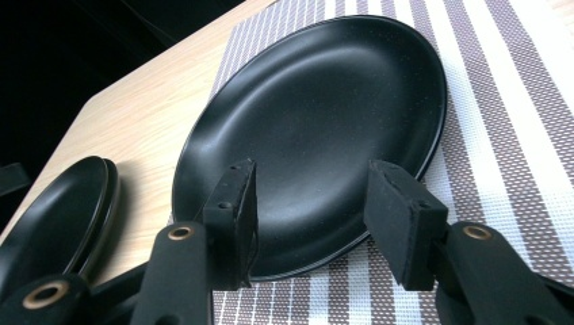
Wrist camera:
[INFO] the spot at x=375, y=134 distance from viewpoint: 190 mm.
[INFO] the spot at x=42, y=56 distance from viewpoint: 1397 mm.
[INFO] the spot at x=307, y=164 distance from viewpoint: 210 mm.
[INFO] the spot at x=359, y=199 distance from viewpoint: 171 mm.
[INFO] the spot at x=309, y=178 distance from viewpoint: 204 mm.
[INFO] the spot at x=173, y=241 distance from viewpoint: 68 mm.
